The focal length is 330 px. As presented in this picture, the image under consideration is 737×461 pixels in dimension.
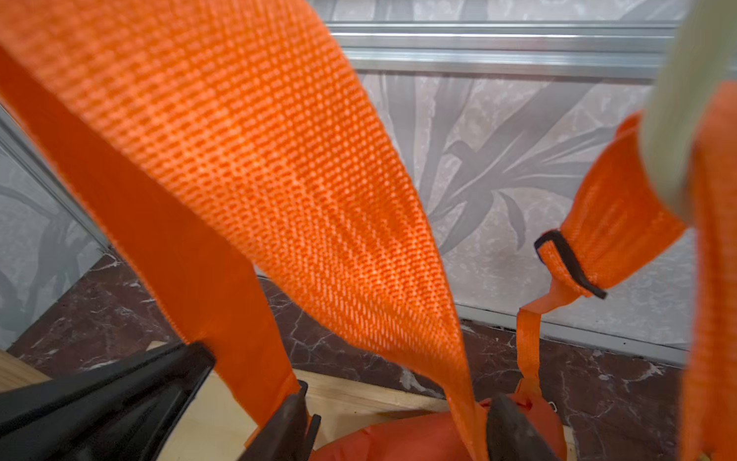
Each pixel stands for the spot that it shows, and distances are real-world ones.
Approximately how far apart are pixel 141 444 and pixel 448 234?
1.274 feet

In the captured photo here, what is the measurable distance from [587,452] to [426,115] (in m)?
0.419

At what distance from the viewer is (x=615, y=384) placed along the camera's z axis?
42.9 centimetres

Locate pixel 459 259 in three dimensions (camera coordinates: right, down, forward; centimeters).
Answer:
(13.8, 3.9, 49.2)

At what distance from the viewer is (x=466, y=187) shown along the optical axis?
40.3 centimetres

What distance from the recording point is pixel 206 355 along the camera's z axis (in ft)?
0.505

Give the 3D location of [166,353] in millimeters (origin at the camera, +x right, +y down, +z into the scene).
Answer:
(-82, 46, 146)

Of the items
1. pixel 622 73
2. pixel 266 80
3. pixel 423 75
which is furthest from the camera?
pixel 423 75

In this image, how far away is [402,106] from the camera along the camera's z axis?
35.9 cm

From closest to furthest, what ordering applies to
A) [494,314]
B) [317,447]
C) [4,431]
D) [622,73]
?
[4,431] → [622,73] → [317,447] → [494,314]

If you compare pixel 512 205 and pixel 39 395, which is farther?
pixel 512 205

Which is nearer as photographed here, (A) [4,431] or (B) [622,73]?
(A) [4,431]

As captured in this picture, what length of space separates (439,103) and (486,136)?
0.061 m

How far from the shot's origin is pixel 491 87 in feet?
1.025

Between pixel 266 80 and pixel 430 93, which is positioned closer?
pixel 266 80

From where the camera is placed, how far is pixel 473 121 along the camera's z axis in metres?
0.342

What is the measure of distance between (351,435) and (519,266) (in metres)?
0.297

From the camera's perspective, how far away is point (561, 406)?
424 mm

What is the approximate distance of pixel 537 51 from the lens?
25.9cm

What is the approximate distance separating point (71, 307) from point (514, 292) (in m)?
0.779

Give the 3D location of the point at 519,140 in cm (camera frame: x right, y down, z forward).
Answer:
(16.1, -8.9, 33.9)

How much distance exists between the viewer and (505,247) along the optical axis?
448 mm

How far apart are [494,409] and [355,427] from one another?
407 mm
